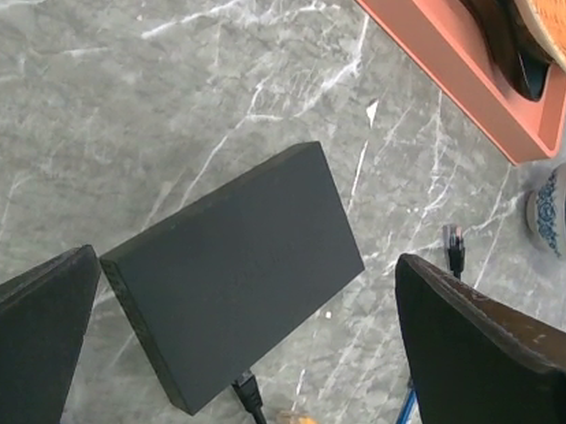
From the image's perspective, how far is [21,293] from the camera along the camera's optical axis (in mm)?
105

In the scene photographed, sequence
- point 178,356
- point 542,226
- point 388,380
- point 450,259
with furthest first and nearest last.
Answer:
1. point 542,226
2. point 450,259
3. point 388,380
4. point 178,356

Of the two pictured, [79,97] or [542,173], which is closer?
[79,97]

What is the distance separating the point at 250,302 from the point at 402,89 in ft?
0.779

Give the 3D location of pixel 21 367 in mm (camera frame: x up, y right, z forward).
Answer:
(-30, -51, 103)

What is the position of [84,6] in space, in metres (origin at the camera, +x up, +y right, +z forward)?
(0.110, -0.107, 0.279)

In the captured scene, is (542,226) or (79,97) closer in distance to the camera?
(79,97)

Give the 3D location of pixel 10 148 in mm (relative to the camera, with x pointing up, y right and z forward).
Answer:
(31, -134, 257)

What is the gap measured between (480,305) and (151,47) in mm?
257

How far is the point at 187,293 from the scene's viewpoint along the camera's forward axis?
0.292 m

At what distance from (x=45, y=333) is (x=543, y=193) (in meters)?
0.542

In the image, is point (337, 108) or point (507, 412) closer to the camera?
point (507, 412)

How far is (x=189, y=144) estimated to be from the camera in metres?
0.321

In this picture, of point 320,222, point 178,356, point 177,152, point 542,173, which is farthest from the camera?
point 542,173

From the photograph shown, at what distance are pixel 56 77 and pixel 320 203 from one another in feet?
0.582

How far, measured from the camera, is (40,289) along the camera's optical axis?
0.364 ft

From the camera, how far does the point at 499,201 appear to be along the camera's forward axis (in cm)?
55.1

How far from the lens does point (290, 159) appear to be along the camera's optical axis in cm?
34.0

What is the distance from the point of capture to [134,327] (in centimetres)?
29.5

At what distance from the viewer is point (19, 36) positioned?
0.259 metres

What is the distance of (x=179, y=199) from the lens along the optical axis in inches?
12.50

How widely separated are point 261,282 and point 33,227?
0.132 m

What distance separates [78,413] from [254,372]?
0.116 meters
